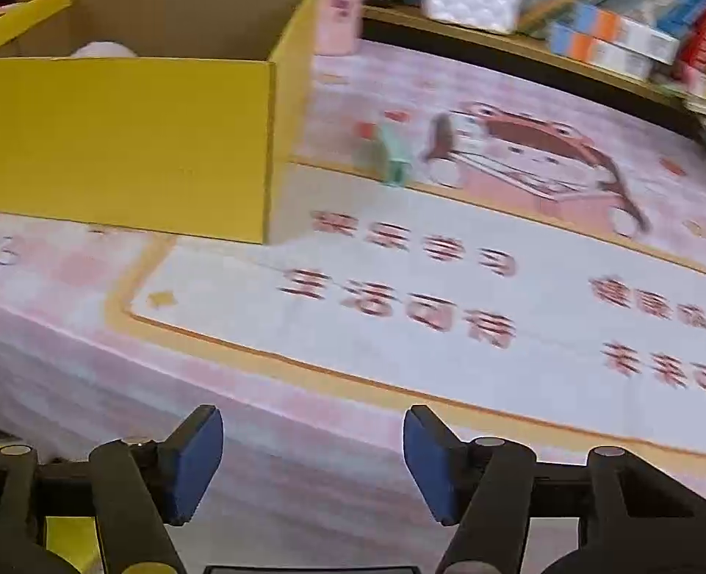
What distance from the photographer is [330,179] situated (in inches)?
15.97

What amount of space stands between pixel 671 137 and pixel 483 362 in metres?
0.55

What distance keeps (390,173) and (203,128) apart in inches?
6.37

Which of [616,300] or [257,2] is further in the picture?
[257,2]

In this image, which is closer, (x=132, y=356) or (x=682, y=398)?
(x=132, y=356)

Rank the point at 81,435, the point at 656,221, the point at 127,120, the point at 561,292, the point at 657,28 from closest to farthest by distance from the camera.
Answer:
the point at 127,120 → the point at 81,435 → the point at 561,292 → the point at 656,221 → the point at 657,28

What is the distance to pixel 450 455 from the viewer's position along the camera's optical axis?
9.8 centimetres

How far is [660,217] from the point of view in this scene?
1.484ft

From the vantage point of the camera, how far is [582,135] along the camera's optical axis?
0.56 m

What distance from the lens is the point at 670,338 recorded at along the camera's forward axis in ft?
1.08

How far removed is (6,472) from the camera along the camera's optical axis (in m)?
0.07

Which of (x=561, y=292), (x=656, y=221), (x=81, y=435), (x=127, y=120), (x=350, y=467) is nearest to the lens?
(x=350, y=467)

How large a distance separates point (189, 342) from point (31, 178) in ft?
0.53

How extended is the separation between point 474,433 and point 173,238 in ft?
0.70

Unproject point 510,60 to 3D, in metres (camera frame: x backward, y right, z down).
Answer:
(-0.702, 0.225, -0.315)

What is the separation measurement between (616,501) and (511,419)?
7.95 inches

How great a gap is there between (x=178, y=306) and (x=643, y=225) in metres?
0.39

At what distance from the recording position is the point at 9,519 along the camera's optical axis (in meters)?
0.06

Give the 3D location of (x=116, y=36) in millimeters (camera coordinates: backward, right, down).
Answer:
(-436, -215, -234)

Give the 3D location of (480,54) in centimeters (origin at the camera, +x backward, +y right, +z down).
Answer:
(-71.1, 18.5, -32.6)

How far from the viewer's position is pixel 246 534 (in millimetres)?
313

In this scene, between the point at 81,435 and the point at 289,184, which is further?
the point at 289,184

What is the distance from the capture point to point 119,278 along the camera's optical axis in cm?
29.9
